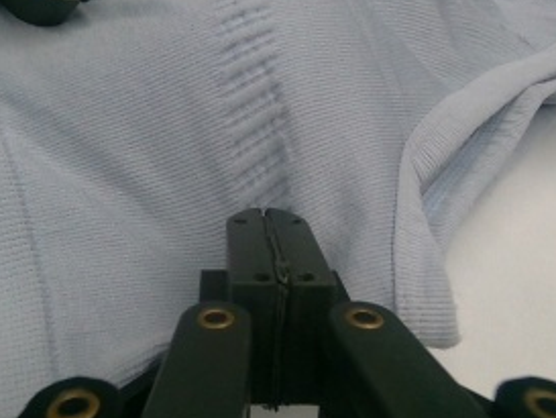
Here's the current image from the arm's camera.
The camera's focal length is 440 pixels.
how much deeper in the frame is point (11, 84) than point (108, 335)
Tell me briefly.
Close to 0.028 m.

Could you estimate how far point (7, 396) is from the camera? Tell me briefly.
Approximately 0.068 m.

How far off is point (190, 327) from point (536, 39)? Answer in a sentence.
It's about 0.181 m.

